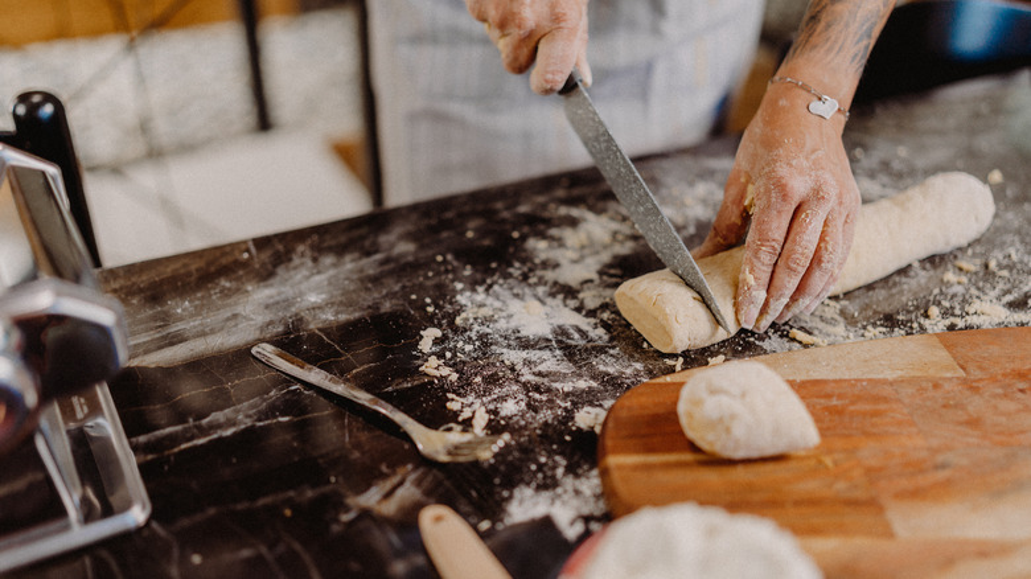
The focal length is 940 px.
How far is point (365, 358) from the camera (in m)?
0.630
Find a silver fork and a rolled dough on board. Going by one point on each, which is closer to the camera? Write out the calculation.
Silver fork: at (407, 423), depth ≈ 56.6 cm
Rolled dough on board: at (865, 265), depth ≈ 69.5 cm
Comparison: 56.6 < 69.5
Closer to the camera: silver fork
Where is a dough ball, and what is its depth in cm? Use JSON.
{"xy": [744, 413], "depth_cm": 51.7}
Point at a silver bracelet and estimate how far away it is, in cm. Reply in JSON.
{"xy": [817, 105], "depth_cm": 69.3}
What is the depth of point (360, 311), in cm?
67.5
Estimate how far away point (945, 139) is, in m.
0.920
